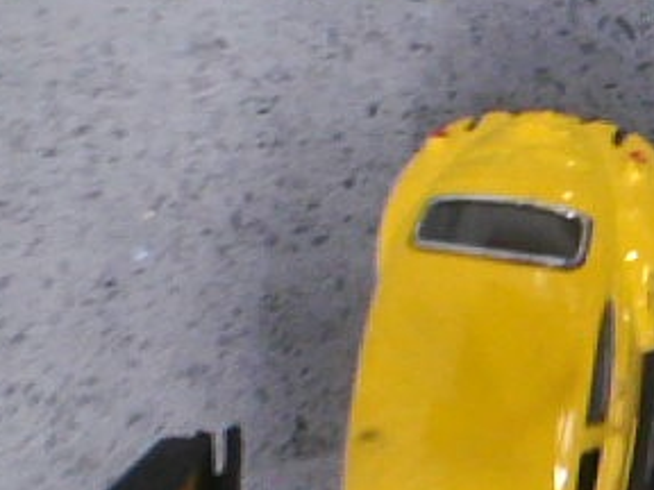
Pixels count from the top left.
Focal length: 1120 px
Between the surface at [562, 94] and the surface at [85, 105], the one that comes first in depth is the surface at [562, 94].
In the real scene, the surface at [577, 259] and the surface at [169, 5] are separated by 11.3 cm, point to point.
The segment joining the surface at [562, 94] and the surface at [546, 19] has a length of 1.4 cm.
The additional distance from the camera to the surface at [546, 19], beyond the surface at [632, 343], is 4.4 cm.
